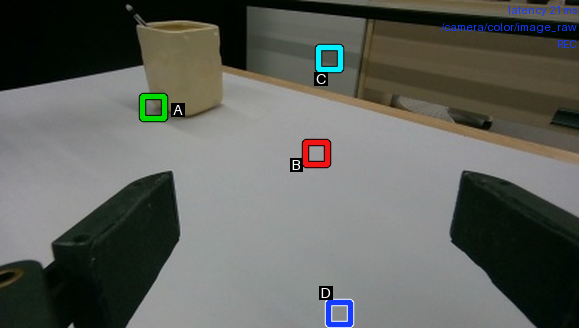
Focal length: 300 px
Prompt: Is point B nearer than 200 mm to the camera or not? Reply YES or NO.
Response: NO

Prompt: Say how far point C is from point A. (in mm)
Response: They're about 1272 mm apart.

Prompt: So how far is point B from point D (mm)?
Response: They're about 187 mm apart.

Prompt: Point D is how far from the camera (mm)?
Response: Somewhere near 169 mm.

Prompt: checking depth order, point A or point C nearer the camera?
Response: That's point A.

